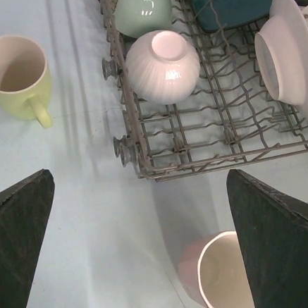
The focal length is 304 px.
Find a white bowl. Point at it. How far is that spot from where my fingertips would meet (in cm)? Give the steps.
Where the fingertips would meet: pixel (137, 175), depth ≈ 14.9 cm
White bowl: pixel (163, 65), depth ≈ 42.7 cm
Forward = object depth - fingertip depth = 42.7 - 14.9 = 27.8 cm
Right of the fingertips ≈ 3.1 cm
Down from the fingertips ≈ -12.3 cm
Straight-line distance = √(forward² + right² + down²) = √(27.8² + 3.1² + (-12.3)²) = 30.6 cm
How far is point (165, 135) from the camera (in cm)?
46.0
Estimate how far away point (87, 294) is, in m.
0.371
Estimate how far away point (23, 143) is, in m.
0.424
